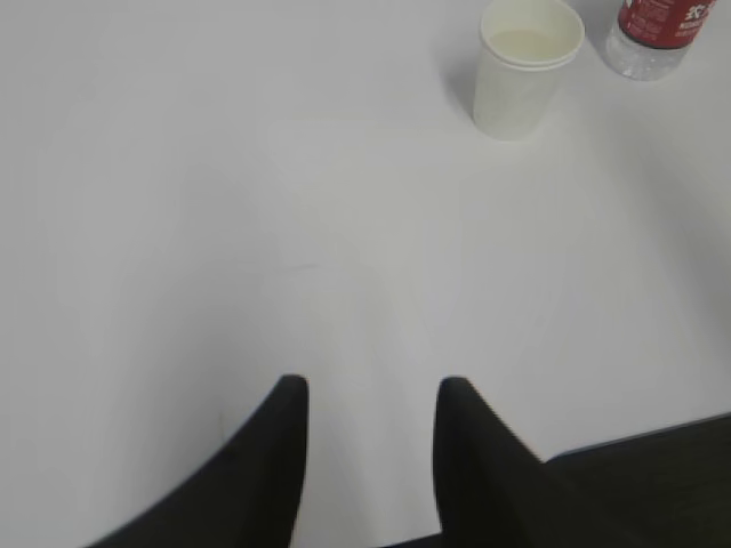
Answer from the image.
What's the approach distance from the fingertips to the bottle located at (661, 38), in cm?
36.0 cm
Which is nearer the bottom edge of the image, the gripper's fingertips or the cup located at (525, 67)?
The gripper's fingertips
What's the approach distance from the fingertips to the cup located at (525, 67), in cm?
28.4 cm
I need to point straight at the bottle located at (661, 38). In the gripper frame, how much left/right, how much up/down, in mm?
Right: 219 mm, up: 72 mm
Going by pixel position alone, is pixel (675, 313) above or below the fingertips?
Above
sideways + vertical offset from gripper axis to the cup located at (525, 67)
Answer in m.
Right: 0.099 m, up: 0.055 m
